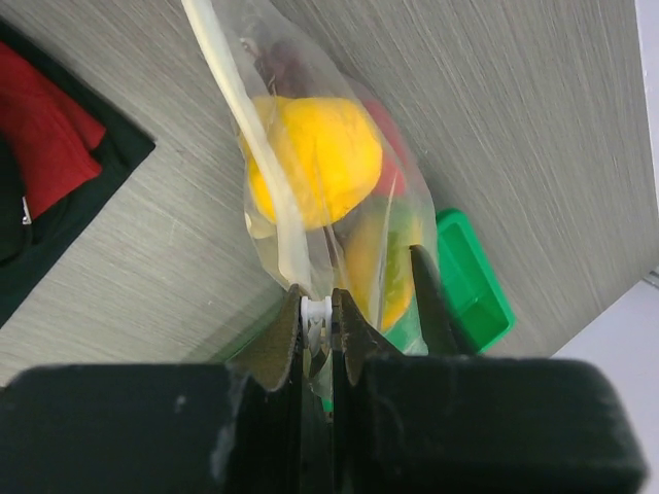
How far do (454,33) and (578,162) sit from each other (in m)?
0.27

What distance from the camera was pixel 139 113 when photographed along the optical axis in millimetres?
294

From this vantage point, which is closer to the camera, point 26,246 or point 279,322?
point 279,322

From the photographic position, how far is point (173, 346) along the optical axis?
41.3 cm

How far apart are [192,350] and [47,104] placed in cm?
27.1

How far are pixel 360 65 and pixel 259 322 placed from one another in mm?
277

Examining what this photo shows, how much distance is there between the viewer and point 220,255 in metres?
0.38

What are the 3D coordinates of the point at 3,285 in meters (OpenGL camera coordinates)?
(-0.249, -0.028, -0.305)

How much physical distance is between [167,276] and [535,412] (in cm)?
37.7

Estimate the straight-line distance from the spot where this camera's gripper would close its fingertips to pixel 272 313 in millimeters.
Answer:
304

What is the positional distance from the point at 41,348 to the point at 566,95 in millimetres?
590

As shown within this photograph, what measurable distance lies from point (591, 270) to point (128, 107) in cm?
70.1

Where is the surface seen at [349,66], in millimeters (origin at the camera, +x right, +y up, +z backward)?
(16, 153, -336)

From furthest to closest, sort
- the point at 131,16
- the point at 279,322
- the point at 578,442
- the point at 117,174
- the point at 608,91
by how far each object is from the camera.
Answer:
the point at 608,91
the point at 117,174
the point at 131,16
the point at 279,322
the point at 578,442

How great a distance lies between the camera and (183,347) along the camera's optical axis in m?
0.42

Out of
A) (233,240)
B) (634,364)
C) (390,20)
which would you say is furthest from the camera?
(634,364)

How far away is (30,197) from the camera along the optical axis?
0.883 feet

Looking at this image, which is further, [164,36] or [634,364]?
[634,364]

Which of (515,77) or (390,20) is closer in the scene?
(390,20)

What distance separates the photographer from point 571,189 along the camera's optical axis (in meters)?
0.53

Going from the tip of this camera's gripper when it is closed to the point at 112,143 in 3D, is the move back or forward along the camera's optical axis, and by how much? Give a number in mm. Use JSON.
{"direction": "forward", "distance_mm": 135}

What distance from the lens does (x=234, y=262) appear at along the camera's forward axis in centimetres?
39.1

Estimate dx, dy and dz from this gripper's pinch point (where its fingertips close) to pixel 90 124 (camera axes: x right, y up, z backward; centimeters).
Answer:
(-15.3, 10.0, -11.1)

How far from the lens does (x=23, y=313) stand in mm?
336

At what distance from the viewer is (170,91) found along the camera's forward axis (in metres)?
0.29

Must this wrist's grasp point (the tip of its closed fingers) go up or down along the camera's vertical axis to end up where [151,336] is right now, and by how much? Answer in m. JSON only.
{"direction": "down", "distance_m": 0.068}

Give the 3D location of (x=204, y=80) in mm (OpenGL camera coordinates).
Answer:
(-94, 126, -299)
